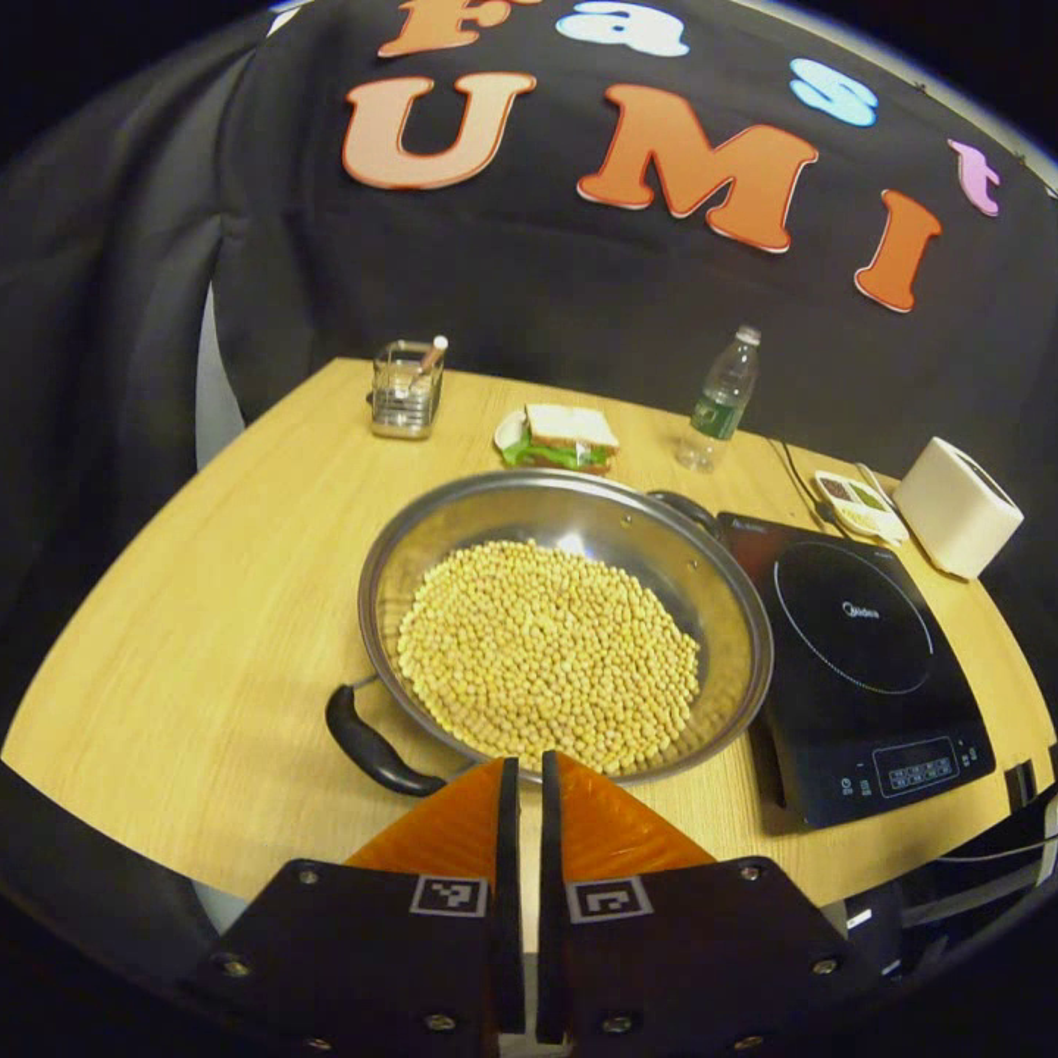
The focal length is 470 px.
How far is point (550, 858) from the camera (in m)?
0.077
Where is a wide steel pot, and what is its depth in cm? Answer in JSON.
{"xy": [562, 509], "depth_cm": 35.9}
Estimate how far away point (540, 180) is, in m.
0.436
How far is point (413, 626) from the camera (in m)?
0.274
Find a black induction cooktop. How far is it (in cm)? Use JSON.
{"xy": [869, 710], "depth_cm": 23.4}
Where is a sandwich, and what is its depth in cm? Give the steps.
Position in the image: (567, 438)
Endpoints: (522, 433), (617, 443)
Span in the image = sqrt((617 - 522)^2 + (443 - 433)^2) = 96 px
True span: about 9.7 cm
Depth = focal length * true span / span in the image = 470 * 9.7 / 96 = 47.5 cm
